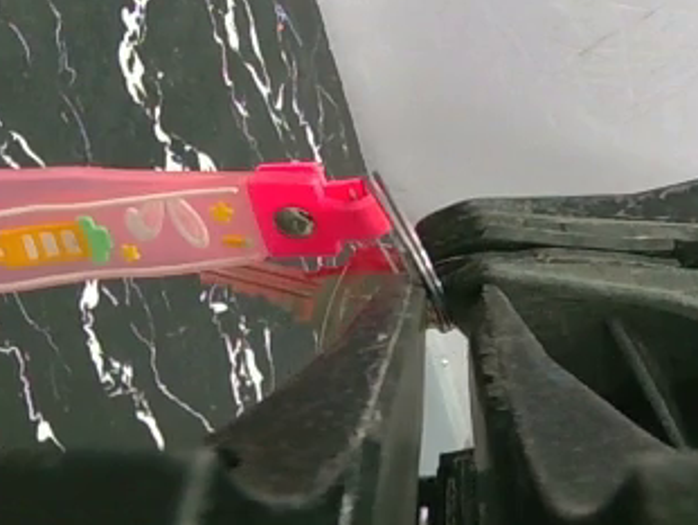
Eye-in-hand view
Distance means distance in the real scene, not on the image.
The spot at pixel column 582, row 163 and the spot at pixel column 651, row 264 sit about 0.55 m from each other.
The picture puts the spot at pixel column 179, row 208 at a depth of 0.15 m.
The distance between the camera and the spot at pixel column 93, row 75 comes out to 0.38 m.
